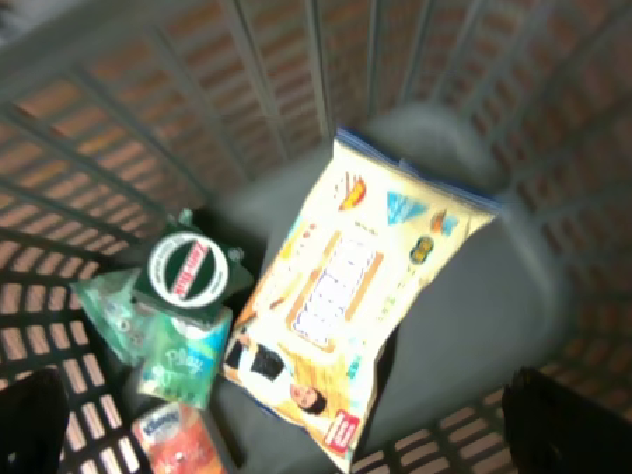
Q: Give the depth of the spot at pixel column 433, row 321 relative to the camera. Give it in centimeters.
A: 37.3 centimeters
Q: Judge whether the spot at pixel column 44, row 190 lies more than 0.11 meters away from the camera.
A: yes
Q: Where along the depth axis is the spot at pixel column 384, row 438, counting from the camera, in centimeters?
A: 35.2 centimeters
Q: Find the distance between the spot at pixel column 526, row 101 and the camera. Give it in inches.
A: 12.3 inches
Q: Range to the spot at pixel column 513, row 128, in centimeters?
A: 33.8 centimeters
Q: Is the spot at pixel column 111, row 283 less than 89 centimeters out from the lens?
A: yes
